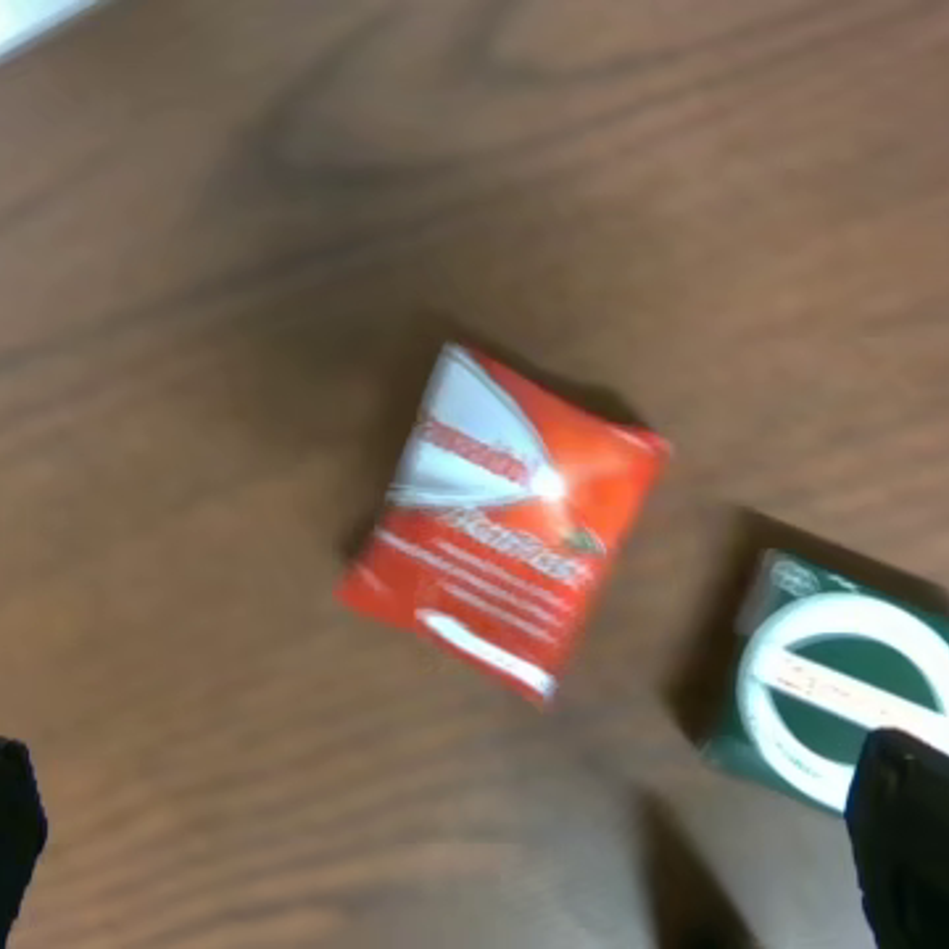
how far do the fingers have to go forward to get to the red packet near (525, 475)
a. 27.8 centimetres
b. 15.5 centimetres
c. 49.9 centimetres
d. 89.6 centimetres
b.

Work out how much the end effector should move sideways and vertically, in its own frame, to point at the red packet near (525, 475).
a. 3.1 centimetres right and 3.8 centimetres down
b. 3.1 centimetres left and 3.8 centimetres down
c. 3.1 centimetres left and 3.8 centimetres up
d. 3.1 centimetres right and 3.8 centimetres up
a.

